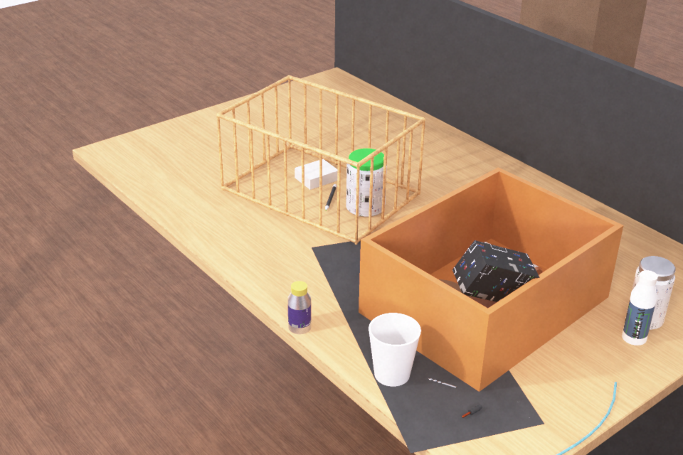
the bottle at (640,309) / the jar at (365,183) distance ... 0.65 m
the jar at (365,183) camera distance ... 2.05 m
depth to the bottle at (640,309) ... 1.70 m
